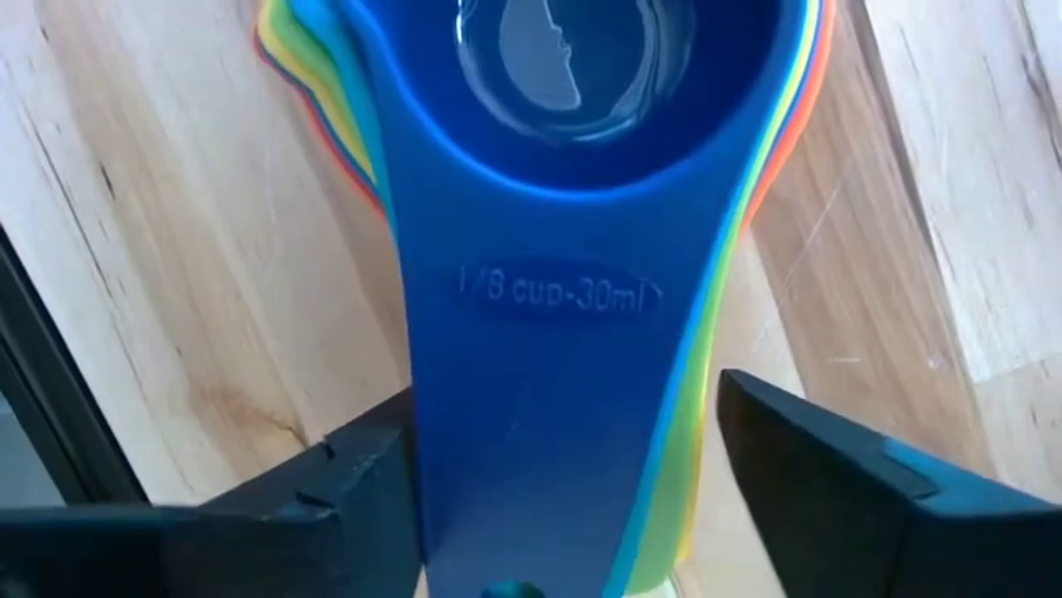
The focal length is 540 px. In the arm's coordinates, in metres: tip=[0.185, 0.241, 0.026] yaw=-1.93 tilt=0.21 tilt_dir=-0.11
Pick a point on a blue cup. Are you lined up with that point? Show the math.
Blue cup: at (571, 100)
Spot straight below the gripper: (593, 392)
Error right in the image ≈ -0.004 m
Error up in the image ≈ 0.052 m
Image right, in the arm's axes = (cos(yaw), sin(yaw)) = (cos(-1.93), sin(-1.93)) = (-0.352, -0.936)
Image up, in the arm's axes = (-sin(yaw), cos(yaw)) = (0.936, -0.352)
Move = error right × image right + error up × image up = -0.004 × (-0.352, -0.936) + 0.052 × (0.936, -0.352) = (0.050, -0.015) m
Target = tip + move = (0.185, 0.241) + (0.050, -0.015) = (0.235, 0.226) m
Length of the move = √(0.050² + (-0.015)²) = 0.052 m
Lined up (within 0.02 m)? 0.052 ≥ 0.02, so no
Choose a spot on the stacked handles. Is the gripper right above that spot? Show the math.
Stacked handles: at (556, 414)
Spot straight below the gripper: (593, 392)
Error right in the image ≈ -0.007 m
Error up in the image ≈ 0.007 m, ignoring height (the point only appears below the landing spot because of the viewpoint)
Image right, in the arm's axes = (cos(yaw), sin(yaw)) = (cos(-1.93), sin(-1.93)) = (-0.352, -0.936)
Image up, in the arm's axes = (-sin(yaw), cos(yaw)) = (0.936, -0.352)
Move = error right × image right + error up × image up = -0.007 × (-0.352, -0.936) + 0.007 × (0.936, -0.352) = (0.009, 0.004) m
Target = tip + move = (0.185, 0.241) + (0.009, 0.004) = (0.194, 0.245) m
Length of the move = √(0.009² + 0.004²) = 0.010 m
Lined up (within 0.02 m)? 0.010 < 0.02, so yes
